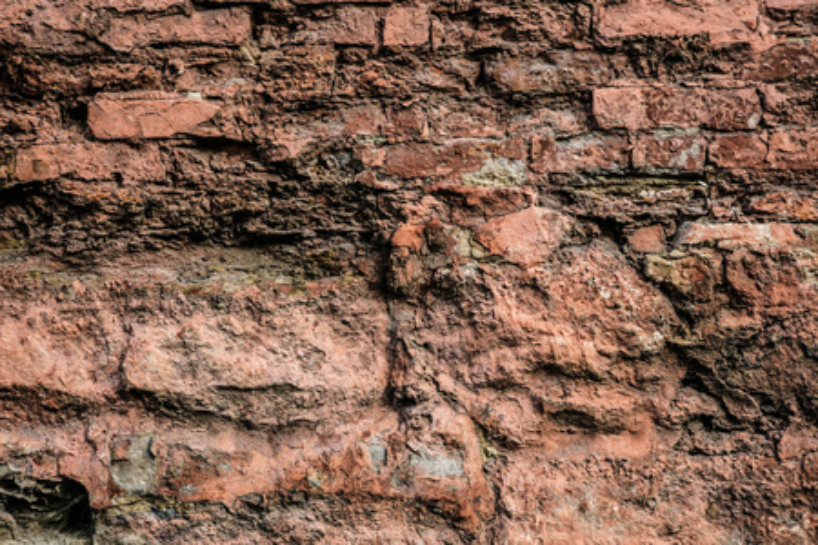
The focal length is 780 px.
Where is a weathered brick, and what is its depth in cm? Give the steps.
Pixel: (677, 108)
Edges: (593, 108), (760, 109)
Size in pixels = sqrt((760 - 593)^2 + (109 - 108)^2) = 167 px
Actual size ≈ 23.0 cm
Depth = focal length * actual size / size in pixels = 780 * 23.0 / 167 = 107.4 cm
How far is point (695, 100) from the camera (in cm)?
106.7
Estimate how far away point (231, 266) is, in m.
1.10
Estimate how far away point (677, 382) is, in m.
1.07
